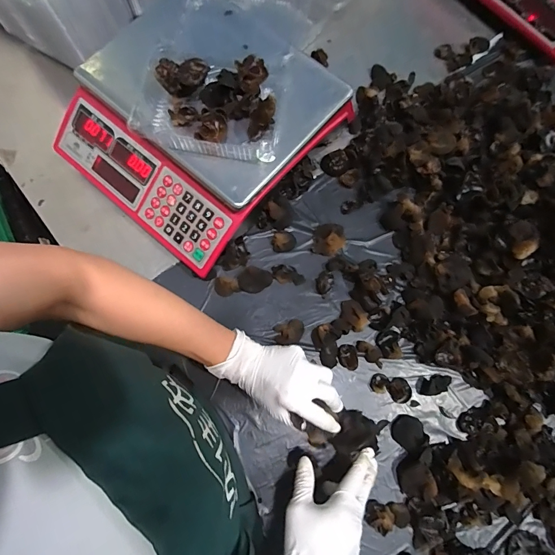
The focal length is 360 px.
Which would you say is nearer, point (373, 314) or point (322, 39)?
point (373, 314)

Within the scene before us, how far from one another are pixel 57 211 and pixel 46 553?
0.480m

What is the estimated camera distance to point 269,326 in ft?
1.613

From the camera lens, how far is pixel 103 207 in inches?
20.66

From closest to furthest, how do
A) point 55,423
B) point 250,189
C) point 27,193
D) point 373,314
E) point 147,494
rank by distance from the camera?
point 55,423 < point 147,494 < point 250,189 < point 373,314 < point 27,193

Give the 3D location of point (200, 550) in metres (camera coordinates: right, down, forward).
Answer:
(-0.052, 0.185, 0.243)

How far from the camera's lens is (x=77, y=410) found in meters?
0.209

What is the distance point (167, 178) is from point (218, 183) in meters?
0.082

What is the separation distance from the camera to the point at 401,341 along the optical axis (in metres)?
0.489

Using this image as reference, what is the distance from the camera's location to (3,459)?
175mm

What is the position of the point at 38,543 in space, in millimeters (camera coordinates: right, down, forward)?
(-113, 125, 168)

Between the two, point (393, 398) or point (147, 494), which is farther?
point (393, 398)

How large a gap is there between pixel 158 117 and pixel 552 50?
0.604 metres

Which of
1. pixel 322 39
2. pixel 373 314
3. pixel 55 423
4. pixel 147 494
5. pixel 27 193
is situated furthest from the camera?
pixel 322 39

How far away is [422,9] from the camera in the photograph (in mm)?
628

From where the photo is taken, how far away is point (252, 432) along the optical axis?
45.4 cm

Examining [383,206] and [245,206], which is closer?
[245,206]

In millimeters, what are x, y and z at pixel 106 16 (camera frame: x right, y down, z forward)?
(-239, -365, 507)

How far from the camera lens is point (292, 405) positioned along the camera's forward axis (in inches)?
15.47

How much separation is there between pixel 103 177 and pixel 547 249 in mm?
590

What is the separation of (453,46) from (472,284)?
408mm

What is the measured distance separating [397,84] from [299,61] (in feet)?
0.662

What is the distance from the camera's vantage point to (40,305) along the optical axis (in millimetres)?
296
